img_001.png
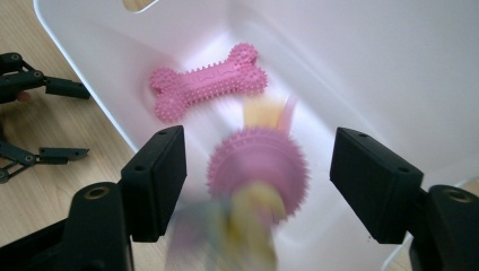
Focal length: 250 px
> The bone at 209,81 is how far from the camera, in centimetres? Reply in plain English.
The distance between the lens and the bone at 209,81 is 24.2 centimetres.
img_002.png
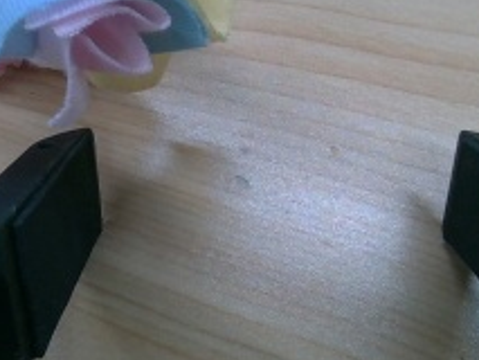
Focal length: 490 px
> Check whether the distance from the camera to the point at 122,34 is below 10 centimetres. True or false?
true
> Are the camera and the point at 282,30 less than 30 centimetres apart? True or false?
true
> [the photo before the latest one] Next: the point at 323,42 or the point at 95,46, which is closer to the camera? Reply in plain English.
Of the point at 323,42 and the point at 95,46, the one in front from the camera's view is the point at 95,46.
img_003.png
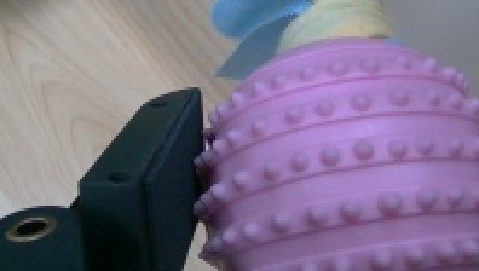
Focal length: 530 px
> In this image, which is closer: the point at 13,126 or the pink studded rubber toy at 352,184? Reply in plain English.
For the point at 13,126 versus the pink studded rubber toy at 352,184, closer to the camera is the pink studded rubber toy at 352,184.
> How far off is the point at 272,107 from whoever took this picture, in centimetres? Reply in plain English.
The point at 272,107 lies at roughly 8.1 centimetres from the camera.
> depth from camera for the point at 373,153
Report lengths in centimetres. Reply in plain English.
The camera is separated from the point at 373,153 by 7.1 centimetres.
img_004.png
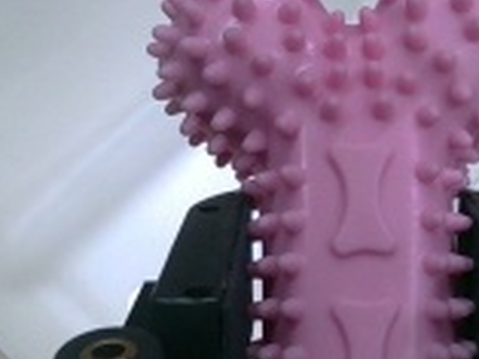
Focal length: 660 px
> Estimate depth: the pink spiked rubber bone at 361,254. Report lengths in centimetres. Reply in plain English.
The depth of the pink spiked rubber bone at 361,254 is 7.5 centimetres.
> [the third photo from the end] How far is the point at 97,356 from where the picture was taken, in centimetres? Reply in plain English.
The distance from the camera to the point at 97,356 comes out to 9.2 centimetres.
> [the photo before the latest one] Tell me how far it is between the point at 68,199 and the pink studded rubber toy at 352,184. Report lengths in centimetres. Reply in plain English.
distance from the point at 68,199 to the pink studded rubber toy at 352,184 is roughly 21.4 centimetres
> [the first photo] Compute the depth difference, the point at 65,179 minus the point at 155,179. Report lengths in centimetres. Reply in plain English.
Relative to the point at 155,179, the point at 65,179 is further back by 18.6 centimetres.
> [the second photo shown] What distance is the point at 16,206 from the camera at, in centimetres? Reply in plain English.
From the look of it, the point at 16,206 is 6.0 centimetres from the camera.
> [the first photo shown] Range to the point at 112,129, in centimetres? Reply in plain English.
From the look of it, the point at 112,129 is 26.8 centimetres from the camera.
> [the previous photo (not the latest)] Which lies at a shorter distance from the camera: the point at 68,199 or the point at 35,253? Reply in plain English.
In the depth comparison of the point at 68,199 and the point at 35,253, the closer one is the point at 35,253.
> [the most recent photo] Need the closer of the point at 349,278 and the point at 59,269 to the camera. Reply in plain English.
When the point at 349,278 and the point at 59,269 are compared by distance to the camera, the closer is the point at 349,278.
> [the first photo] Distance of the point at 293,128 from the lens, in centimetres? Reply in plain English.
The range from the camera to the point at 293,128 is 25.6 centimetres.
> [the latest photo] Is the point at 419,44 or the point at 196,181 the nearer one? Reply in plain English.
Looking at the point at 419,44 and the point at 196,181, the camera sits closer to the point at 419,44.
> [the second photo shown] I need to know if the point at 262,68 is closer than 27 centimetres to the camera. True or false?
true
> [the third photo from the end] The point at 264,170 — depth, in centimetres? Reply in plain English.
Seen from the camera, the point at 264,170 lies at a depth of 10.8 centimetres.
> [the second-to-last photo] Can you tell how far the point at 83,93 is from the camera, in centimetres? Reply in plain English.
From where the picture was taken, the point at 83,93 is about 28.7 centimetres away.
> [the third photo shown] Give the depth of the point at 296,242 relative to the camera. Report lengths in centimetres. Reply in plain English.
The point at 296,242 has a depth from the camera of 7.2 centimetres.
